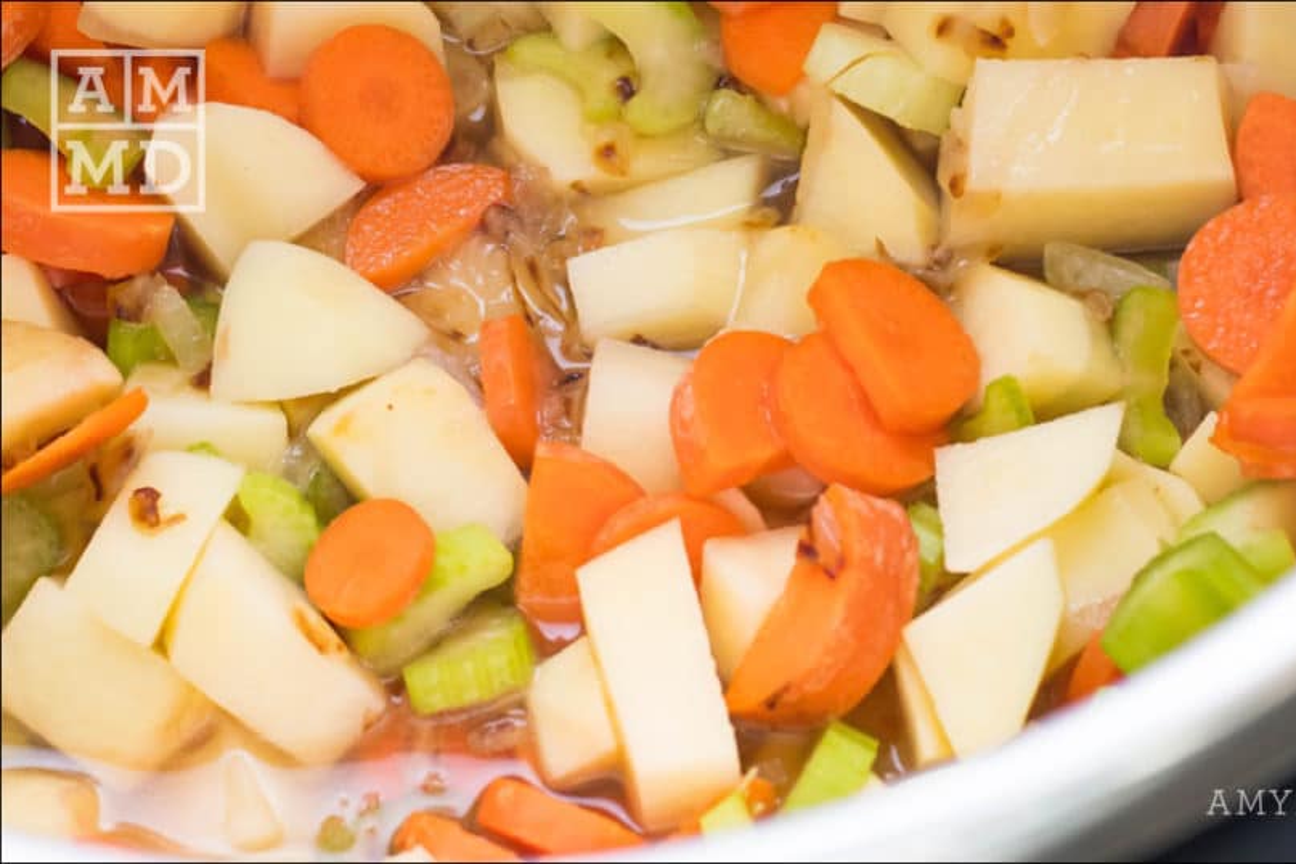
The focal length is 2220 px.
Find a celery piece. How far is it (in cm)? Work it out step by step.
Location: (1147, 373)
Edge pixels: (1144, 288), (1152, 464)
Span in the image = √((1152 - 1144)² + (464 - 288)²) = 176 px
Actual span ≈ 2.6 cm
Distance from the camera = focal length · actual span / span in the image = 2220 · 2.6 / 176 = 32.8 cm
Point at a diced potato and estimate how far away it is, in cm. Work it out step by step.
Location: (660, 678)
Edge pixels: (630, 540), (689, 816)
Span in the image = √((689 - 630)² + (816 - 540)²) = 282 px
Actual span ≈ 3.8 cm
Distance from the camera = focal length · actual span / span in the image = 2220 · 3.8 / 282 = 29.9 cm
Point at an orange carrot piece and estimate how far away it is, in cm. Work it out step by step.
Location: (832, 614)
Edge pixels: (773, 723), (893, 503)
Span in the image = √((893 - 773)² + (723 - 503)²) = 251 px
Actual span ≈ 3.4 cm
Distance from the camera = focal length · actual span / span in the image = 2220 · 3.4 / 251 = 30.1 cm
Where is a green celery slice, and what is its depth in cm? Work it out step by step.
Location: (436, 598)
Edge pixels: (366, 665), (495, 538)
Span in the image = √((495 - 366)² + (665 - 538)²) = 181 px
Actual span ≈ 2.6 cm
Distance from the camera = focal length · actual span / span in the image = 2220 · 2.6 / 181 = 31.9 cm
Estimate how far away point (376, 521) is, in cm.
31.6
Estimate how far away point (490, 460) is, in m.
0.327
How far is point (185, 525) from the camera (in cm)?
31.0
